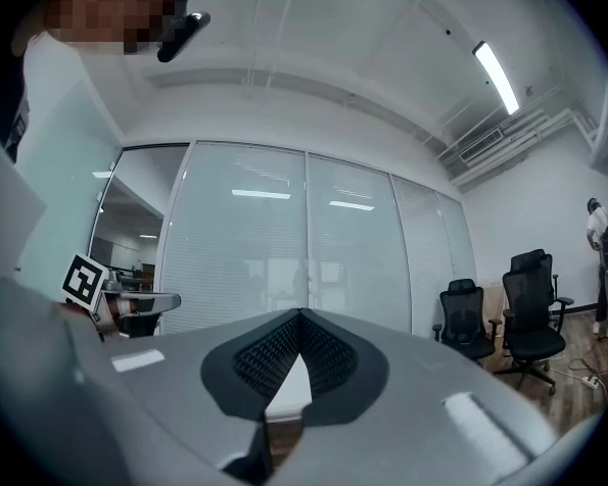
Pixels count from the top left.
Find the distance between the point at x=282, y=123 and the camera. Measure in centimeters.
137.2
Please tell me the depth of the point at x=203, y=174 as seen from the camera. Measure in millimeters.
1060
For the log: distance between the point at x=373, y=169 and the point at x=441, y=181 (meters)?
1.752
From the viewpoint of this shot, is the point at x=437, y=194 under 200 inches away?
yes
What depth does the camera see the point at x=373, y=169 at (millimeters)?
1580
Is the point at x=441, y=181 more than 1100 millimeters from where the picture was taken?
yes
